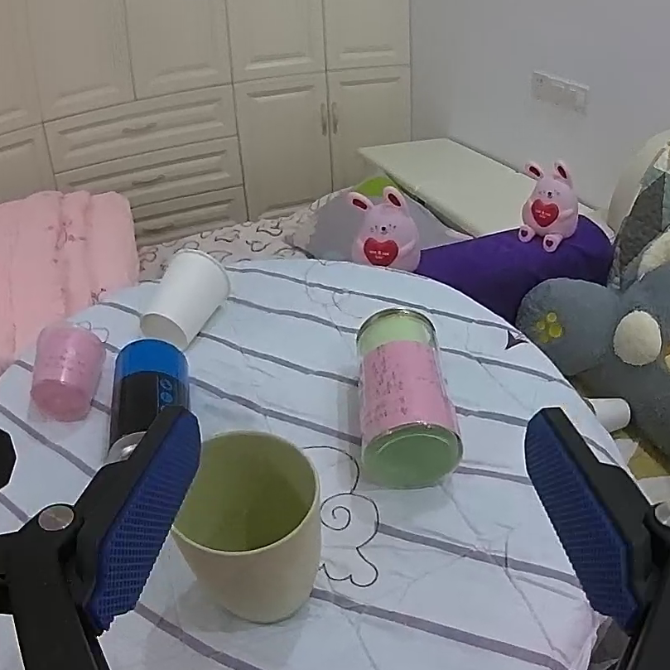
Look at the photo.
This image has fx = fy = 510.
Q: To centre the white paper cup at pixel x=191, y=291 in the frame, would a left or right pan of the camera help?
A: left
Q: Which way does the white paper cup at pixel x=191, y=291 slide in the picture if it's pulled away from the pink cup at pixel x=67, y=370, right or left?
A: right
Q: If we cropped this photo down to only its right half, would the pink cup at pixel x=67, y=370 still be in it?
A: no
